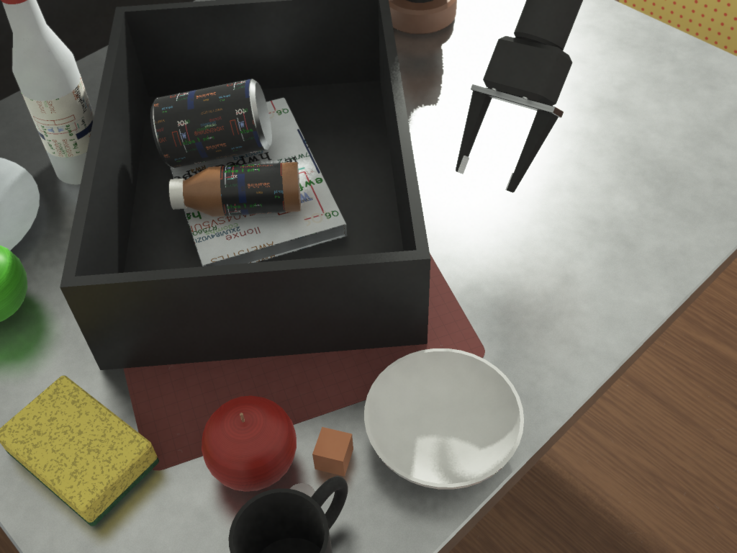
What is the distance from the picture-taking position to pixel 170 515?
2.263ft

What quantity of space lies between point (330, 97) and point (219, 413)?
0.475m

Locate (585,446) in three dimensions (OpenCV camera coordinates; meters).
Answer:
(0.361, 0.283, 1.424)

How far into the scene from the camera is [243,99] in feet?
2.817

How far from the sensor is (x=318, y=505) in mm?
602

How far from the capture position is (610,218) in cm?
88.4

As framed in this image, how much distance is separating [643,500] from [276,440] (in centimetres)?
89.2

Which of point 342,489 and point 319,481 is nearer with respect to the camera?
point 342,489

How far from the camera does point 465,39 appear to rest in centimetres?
109.1

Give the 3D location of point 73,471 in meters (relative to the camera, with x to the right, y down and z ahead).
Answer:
(-0.235, 0.156, 0.682)

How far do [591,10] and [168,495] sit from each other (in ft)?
2.674

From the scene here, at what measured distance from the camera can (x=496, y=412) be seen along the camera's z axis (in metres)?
0.727

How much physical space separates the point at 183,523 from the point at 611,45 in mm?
768

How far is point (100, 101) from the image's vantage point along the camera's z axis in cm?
84.0

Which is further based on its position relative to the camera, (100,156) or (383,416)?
(100,156)

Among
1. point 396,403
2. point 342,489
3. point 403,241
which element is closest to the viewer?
point 342,489

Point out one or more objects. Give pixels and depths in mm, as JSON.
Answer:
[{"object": "sponge", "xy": [78, 449], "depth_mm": 695}, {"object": "cube", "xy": [332, 451], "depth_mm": 693}]

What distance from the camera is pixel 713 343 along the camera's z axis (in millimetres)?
1549
